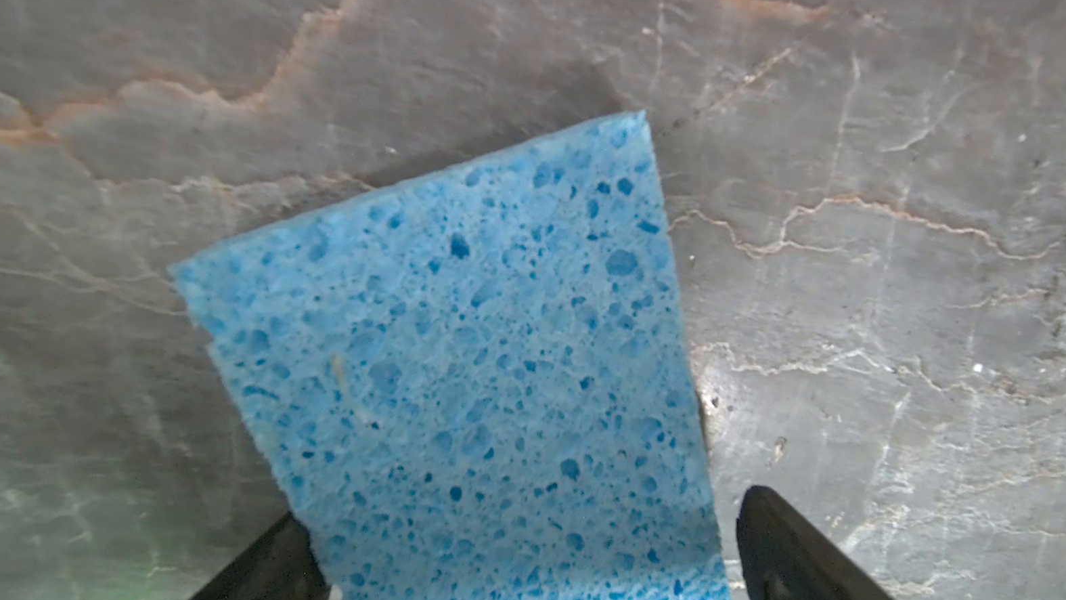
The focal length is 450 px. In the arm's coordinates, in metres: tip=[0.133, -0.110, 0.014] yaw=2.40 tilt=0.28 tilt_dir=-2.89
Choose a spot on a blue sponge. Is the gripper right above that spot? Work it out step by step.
Blue sponge: pixel (449, 355)
Going straight down, the gripper lands at: (540, 523)
Error right in the image ≈ -0.017 m
Error up in the image ≈ 0.040 m
Image right, in the arm's axes = (cos(yaw), sin(yaw)) = (cos(2.40), sin(2.40)) = (-0.737, 0.675)
Image up, in the arm's axes = (-sin(yaw), cos(yaw)) = (-0.675, -0.737)
Move = error right · image right + error up · image up = -0.017 · (-0.737, 0.675) + 0.040 · (-0.675, -0.737) = (-0.014, -0.041) m
Target = tip + move = (0.133, -0.110) + (-0.014, -0.041) = (0.119, -0.151) m
Distance to move = √((-0.014)² + (-0.041)²) = 0.043 m
Lined up (within 0.02 m)? 0.043 ≥ 0.02, so no
